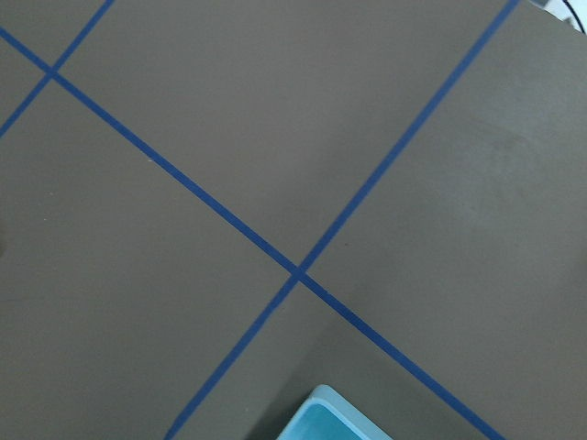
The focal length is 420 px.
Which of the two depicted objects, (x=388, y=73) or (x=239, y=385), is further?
(x=388, y=73)

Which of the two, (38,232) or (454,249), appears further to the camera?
(38,232)

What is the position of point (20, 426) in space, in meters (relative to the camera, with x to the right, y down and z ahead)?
(-0.302, 0.230, 0.464)

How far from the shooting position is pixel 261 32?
511 mm

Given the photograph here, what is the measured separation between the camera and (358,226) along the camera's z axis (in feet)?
1.518

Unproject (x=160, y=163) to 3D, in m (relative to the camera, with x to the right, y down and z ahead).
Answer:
(-0.156, -0.064, 0.497)

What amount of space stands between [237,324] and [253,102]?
0.255 m

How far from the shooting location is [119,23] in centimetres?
53.2

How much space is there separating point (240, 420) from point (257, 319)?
10.4 cm

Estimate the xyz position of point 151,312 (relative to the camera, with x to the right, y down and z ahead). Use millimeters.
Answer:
(-158, 104, 470)

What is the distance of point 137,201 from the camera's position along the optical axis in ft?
1.616

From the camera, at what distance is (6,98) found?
531 millimetres

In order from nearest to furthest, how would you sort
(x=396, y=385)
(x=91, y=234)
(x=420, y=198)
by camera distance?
(x=396, y=385), (x=420, y=198), (x=91, y=234)

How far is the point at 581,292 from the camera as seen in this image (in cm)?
42.9

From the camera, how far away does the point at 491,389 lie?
0.424 meters

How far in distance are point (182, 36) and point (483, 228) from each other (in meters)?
0.418

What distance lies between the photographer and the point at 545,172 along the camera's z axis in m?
0.452

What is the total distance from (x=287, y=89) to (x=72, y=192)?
28.2 centimetres

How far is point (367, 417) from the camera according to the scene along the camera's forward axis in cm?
43.0

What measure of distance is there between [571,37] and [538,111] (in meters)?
0.097

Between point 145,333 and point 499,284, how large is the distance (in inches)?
15.07

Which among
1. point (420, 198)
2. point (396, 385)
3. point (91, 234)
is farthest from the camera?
point (91, 234)

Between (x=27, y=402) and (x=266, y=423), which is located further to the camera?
(x=27, y=402)
